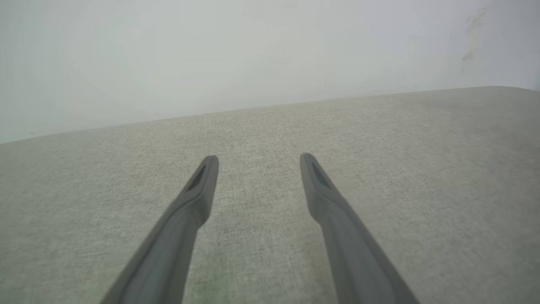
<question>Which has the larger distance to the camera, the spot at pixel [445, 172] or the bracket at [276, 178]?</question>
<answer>no bracket visible</answer>
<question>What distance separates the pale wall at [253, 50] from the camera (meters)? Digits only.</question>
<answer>0.436</answer>
